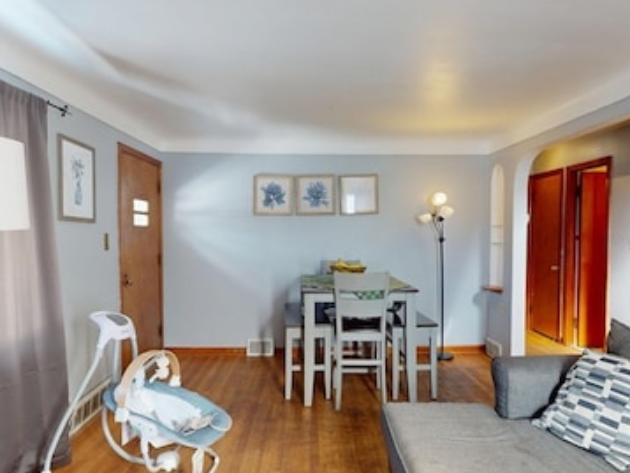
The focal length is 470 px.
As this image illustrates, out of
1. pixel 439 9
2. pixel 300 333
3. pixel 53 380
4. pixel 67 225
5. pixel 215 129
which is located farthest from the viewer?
pixel 215 129

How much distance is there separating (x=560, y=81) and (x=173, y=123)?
3.05 metres

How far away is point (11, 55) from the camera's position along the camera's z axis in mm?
2431

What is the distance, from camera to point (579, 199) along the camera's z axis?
16.6 ft

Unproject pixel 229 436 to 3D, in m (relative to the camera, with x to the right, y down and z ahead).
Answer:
(-0.54, 1.28, 2.96)

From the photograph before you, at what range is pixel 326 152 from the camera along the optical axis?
16.2 feet

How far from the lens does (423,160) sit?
4.96m

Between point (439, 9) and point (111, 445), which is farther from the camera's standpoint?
point (111, 445)

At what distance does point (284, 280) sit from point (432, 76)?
2.71 m

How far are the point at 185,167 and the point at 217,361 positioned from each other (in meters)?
2.02

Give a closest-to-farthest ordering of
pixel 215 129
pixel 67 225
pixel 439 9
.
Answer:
pixel 439 9
pixel 67 225
pixel 215 129

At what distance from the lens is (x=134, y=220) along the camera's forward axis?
13.8 feet

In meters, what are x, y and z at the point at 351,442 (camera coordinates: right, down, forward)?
(0.22, 1.28, 2.87)

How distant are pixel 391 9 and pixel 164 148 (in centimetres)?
336

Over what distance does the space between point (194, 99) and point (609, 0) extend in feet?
8.41

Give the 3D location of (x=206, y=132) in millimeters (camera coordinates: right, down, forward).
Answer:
(-1037, -994, 4547)

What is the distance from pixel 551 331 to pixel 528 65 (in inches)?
144

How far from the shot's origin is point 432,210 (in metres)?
4.97

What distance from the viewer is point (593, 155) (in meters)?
4.56

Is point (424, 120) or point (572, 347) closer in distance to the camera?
point (424, 120)

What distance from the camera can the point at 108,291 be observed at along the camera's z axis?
3546mm

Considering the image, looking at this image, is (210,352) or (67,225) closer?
(67,225)

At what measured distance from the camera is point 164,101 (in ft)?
11.4
